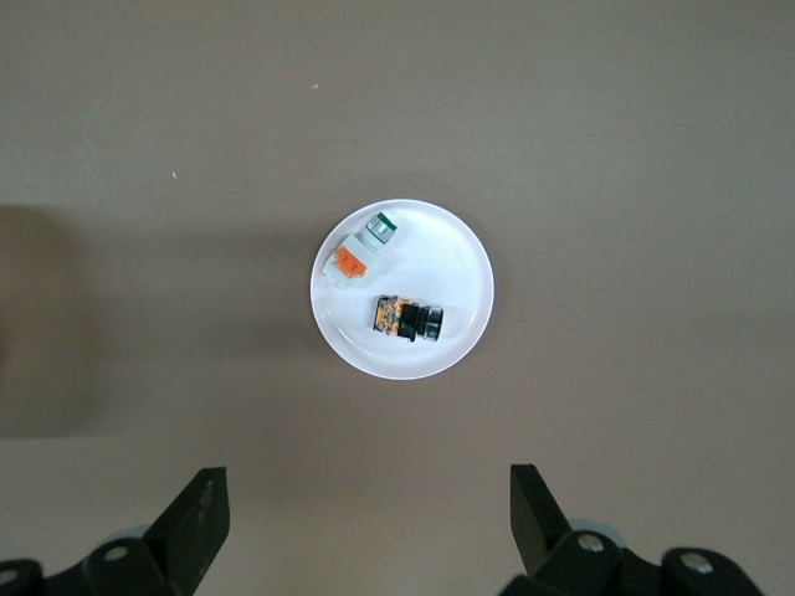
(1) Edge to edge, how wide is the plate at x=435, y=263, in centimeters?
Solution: 18.5 cm
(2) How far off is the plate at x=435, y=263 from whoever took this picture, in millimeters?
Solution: 489 mm
